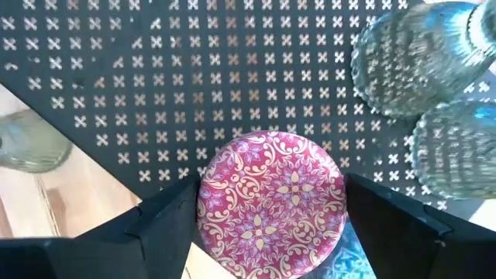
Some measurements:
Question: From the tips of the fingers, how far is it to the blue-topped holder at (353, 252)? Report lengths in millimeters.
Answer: 52

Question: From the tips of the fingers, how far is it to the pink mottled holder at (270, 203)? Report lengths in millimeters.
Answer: 15

